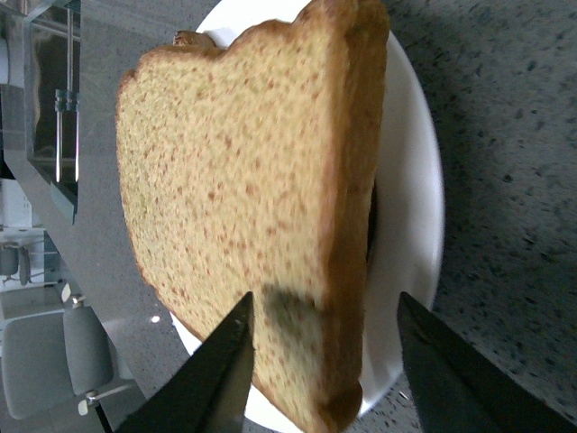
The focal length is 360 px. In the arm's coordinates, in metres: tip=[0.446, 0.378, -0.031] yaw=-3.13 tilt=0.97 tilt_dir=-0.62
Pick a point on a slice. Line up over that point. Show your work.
Slice: at (249, 140)
Going straight down, the gripper lands at: (317, 301)
Offset right in the image: about -0.016 m
Offset up in the image: about 0.046 m
Image right, in the arm's axes = (cos(yaw), sin(yaw)) = (cos(-3.13), sin(-3.13)) = (-1.000, -0.012)
Image up, in the arm's axes = (-sin(yaw), cos(yaw)) = (0.012, -1.000)
Move = offset right * image right + offset up * image up = -0.016 * (-1.000, -0.012) + 0.046 * (0.012, -1.000) = (0.017, -0.046) m
New position = tip + move = (0.446, 0.378) + (0.017, -0.046) = (0.463, 0.332) m
Length of the move = sqrt(0.017^2 + (-0.046)^2) = 0.049 m
Lined up to begin with (within 0.02 m)? 0.049 >= 0.02, so no
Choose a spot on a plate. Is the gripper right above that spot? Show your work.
Plate: at (407, 244)
Going straight down, the gripper lands at: (317, 301)
Offset right in the image: about 0.014 m
Offset up in the image: about 0.017 m
Image right, in the arm's axes = (cos(yaw), sin(yaw)) = (cos(-3.13), sin(-3.13)) = (-1.000, -0.012)
Image up, in the arm's axes = (-sin(yaw), cos(yaw)) = (0.012, -1.000)
Move = offset right * image right + offset up * image up = 0.014 * (-1.000, -0.012) + 0.017 * (0.012, -1.000) = (-0.014, -0.017) m
New position = tip + move = (0.446, 0.378) + (-0.014, -0.017) = (0.432, 0.361) m
Length of the move = sqrt((-0.014)^2 + (-0.017)^2) = 0.022 m
Lined up (within 0.02 m)? 0.022 >= 0.02, so no
